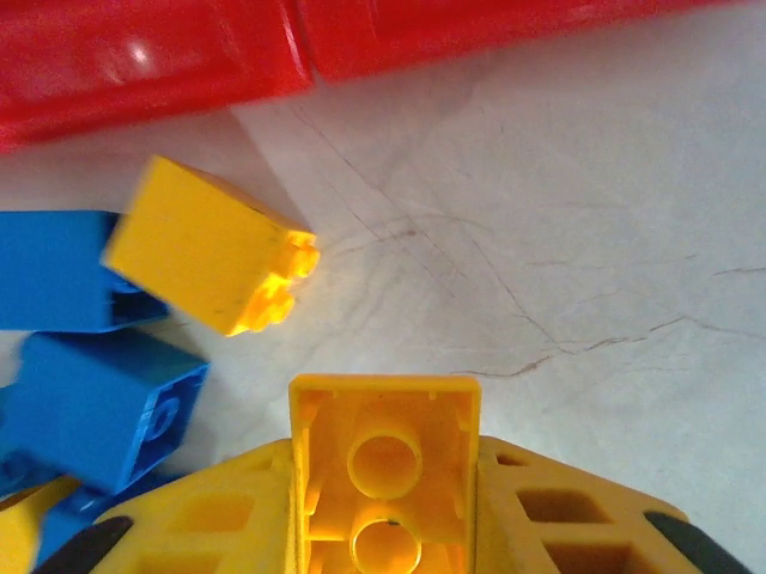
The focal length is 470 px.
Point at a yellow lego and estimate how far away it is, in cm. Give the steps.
Pixel: (200, 244)
Edge pixels: (132, 205), (292, 296)
Size in the image = √((292 - 132)² + (296 - 205)²) = 184 px
True size ≈ 4.8 cm
Depth = focal length · true size / size in the image = 470 · 4.8 / 184 = 12.3 cm
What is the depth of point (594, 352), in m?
0.140
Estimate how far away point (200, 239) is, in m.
0.117
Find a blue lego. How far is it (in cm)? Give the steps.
Pixel: (56, 287)
Edge pixels: (83, 211), (83, 331)
Size in the image = 331 - 211 = 120 px
True size ≈ 3.1 cm
Depth = focal length · true size / size in the image = 470 · 3.1 / 120 = 12.1 cm
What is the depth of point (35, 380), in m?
0.125
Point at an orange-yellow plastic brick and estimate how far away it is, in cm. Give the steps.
Pixel: (387, 445)
Edge pixels: (296, 474), (474, 474)
Size in the image = 474 - 296 = 178 px
True size ≈ 2.9 cm
Depth = focal length · true size / size in the image = 470 · 2.9 / 178 = 7.7 cm
